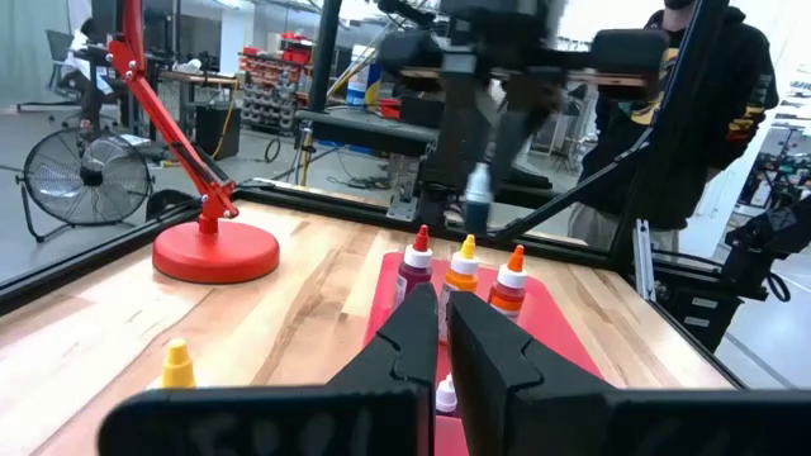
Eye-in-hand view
Quick sanity check: is the bottle at pixel (460, 278) closer than 190 mm to the end effector tips?
no
How far does the camera sit from the red plastic tray at pixel (559, 340)?
about 489 mm
Compute the lateral displacement of the red plastic tray at pixel (559, 340) from the center of the fingertips.
168 mm right
Which one, up or down in the camera frame, makes the tool point straight at the red plastic tray at pixel (559, 340)?
down
